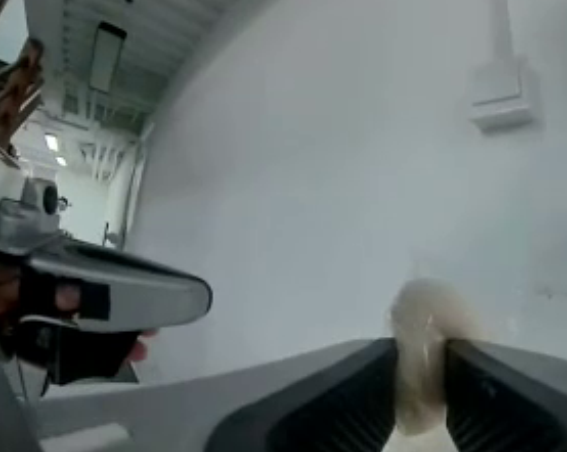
what is distance of the spot at column 160, row 76 to the camera
[A] 326 cm
[B] 75 cm
[C] 156 cm
-> A
Can you measure the spot at column 482, row 268 to the spot at column 514, row 150?
[A] 9 cm
[B] 31 cm
[C] 5 cm
[D] 17 cm
-> D
If I'm looking through this camera, how far away is the spot at column 154, row 37?
[A] 163 cm
[B] 249 cm
[C] 586 cm
[D] 382 cm
-> B
The spot at column 187, row 133 is how far from the camera?
[A] 182 cm
[B] 291 cm
-> A
I'm trying to tell which is farther from the camera, the spot at column 514, row 150 or the spot at column 340, row 301.
[A] the spot at column 340, row 301
[B] the spot at column 514, row 150
-> A
From the viewpoint of this shot, is the spot at column 285, row 52 under 60 cm away?
[A] Yes
[B] No
-> B
Checking: how far is the spot at column 482, row 268 from my camera right now?
[A] 33 cm
[B] 55 cm
-> A
